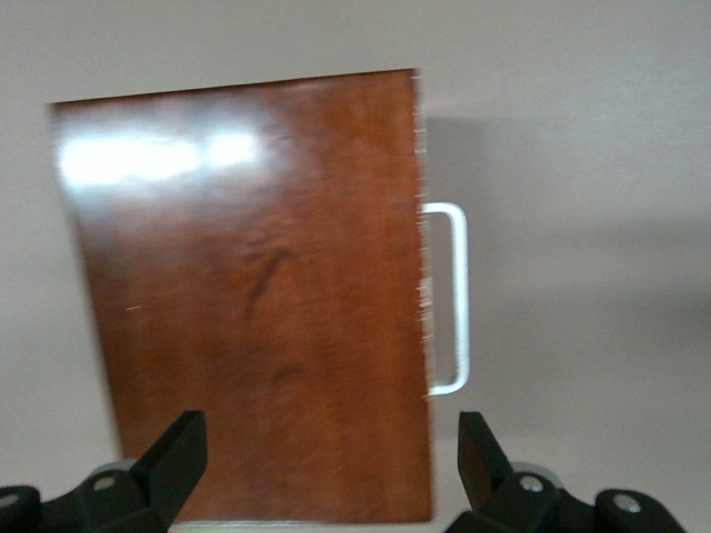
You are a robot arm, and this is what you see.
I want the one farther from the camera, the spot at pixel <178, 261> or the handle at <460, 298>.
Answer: the handle at <460, 298>
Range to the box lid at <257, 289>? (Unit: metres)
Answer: about 0.313 metres
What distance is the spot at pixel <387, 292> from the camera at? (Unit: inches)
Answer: about 12.1 inches
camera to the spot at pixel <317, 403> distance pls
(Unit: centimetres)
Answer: about 32.8 centimetres
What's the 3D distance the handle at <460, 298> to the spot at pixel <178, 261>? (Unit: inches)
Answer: about 13.0 inches
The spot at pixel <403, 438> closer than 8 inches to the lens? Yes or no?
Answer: no
